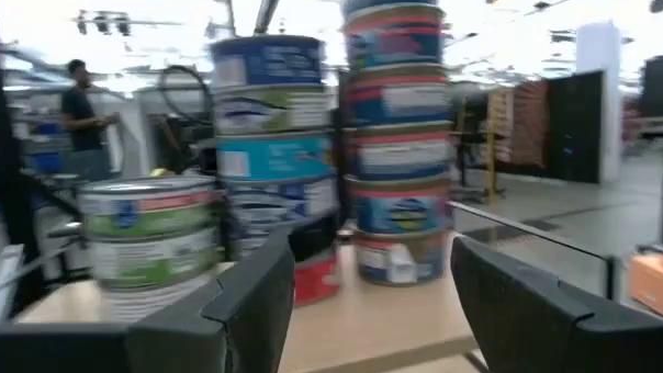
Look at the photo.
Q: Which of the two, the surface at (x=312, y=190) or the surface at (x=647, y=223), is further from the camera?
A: the surface at (x=647, y=223)
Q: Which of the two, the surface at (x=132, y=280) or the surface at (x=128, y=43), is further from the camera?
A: the surface at (x=128, y=43)
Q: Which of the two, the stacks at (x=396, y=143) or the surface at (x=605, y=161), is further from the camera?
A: the surface at (x=605, y=161)
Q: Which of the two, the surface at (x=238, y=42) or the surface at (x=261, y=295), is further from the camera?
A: the surface at (x=238, y=42)
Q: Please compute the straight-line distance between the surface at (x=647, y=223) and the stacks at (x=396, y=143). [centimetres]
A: 462.8 cm
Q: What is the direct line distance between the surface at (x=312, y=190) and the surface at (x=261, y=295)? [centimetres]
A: 18.4 cm
